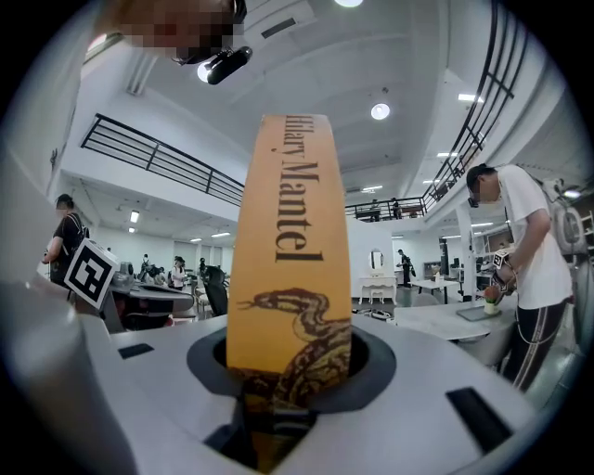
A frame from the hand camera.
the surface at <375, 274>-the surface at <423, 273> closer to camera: surface at <375, 274>
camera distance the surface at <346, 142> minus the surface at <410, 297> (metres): 1.31
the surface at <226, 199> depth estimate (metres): 3.89
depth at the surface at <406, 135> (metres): 3.68
